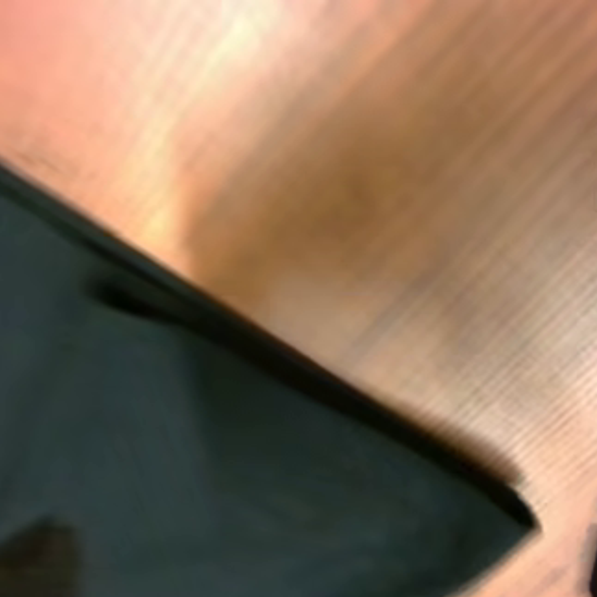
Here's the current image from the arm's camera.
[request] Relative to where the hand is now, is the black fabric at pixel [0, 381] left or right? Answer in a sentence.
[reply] To line up with the black fabric at pixel [0, 381], the gripper must shift left.
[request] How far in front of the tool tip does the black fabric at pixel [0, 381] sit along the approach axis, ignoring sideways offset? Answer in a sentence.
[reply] Along the tool axis, the black fabric at pixel [0, 381] sits beyond the tool tip by 8.7cm.
